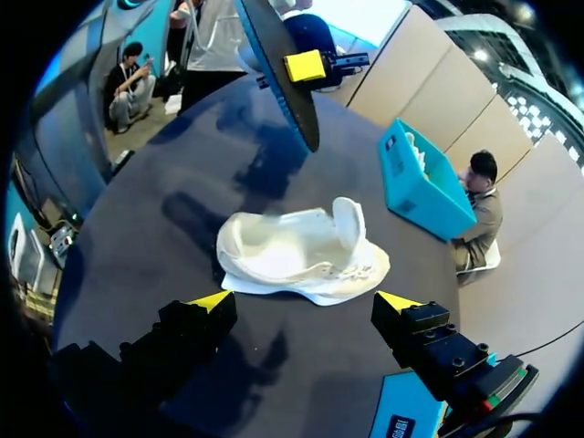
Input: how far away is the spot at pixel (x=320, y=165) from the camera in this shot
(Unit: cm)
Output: about 47.2 centimetres
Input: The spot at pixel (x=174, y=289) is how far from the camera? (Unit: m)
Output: about 0.223 metres
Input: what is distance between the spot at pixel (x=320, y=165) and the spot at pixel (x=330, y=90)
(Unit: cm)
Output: about 161.7 centimetres
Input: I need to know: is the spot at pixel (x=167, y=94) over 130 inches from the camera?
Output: no
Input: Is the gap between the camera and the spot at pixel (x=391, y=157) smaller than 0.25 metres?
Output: no
